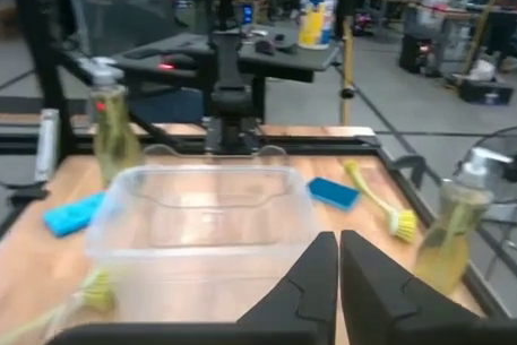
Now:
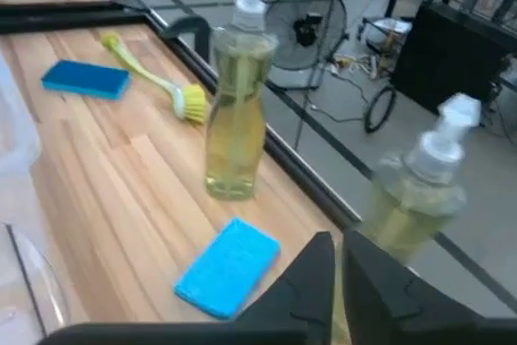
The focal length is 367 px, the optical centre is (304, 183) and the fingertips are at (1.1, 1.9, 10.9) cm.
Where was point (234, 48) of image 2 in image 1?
[456, 196]
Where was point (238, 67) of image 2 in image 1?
[455, 210]
